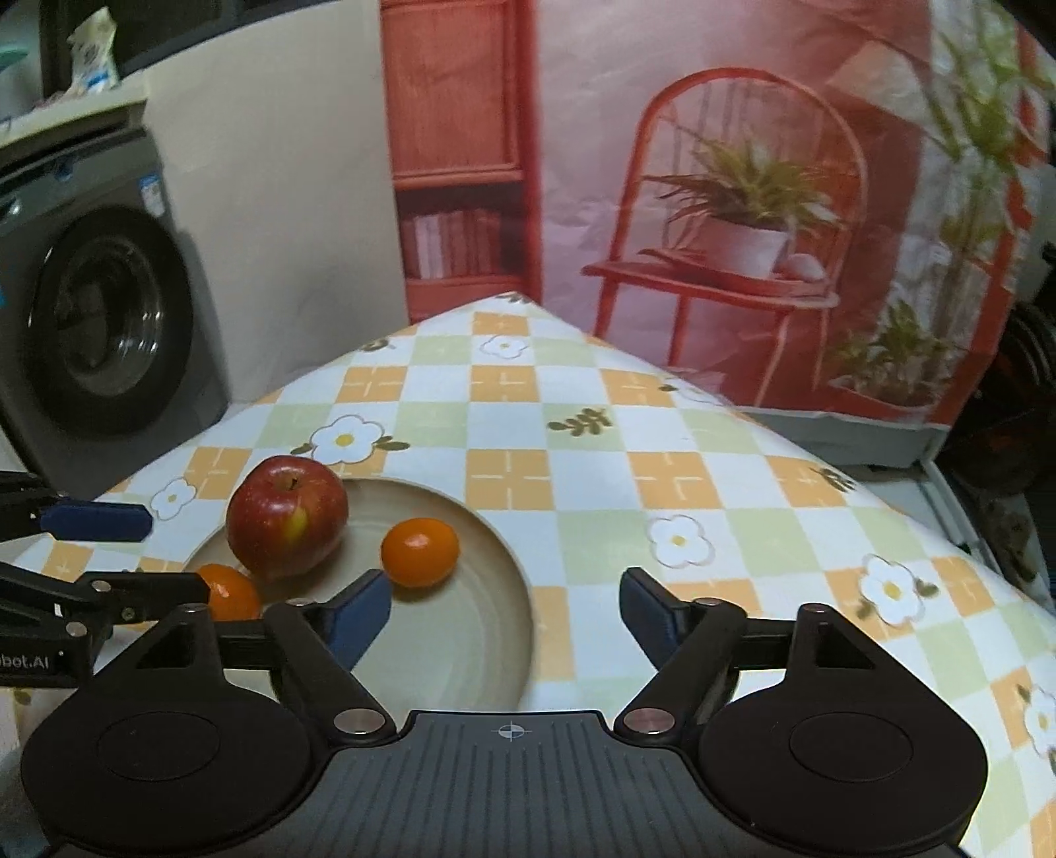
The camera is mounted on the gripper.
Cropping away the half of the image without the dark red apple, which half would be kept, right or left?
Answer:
left
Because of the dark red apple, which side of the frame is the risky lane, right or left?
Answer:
left
